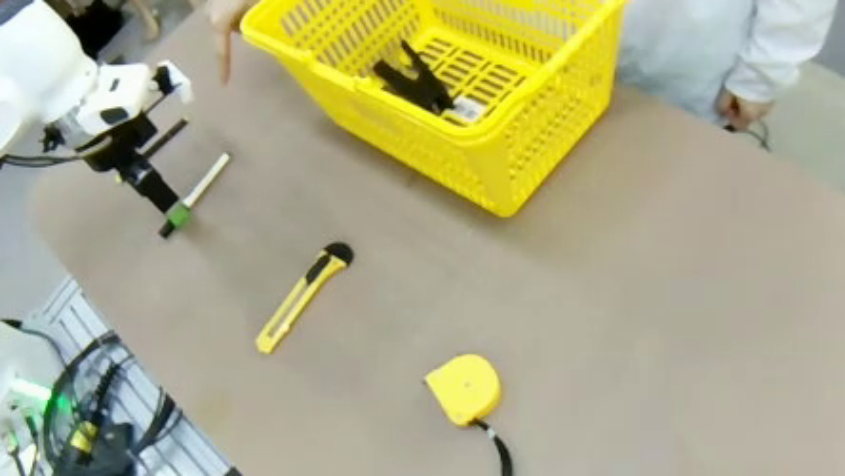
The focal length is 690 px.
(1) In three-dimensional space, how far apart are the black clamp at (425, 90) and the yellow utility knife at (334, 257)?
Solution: about 22.4 cm
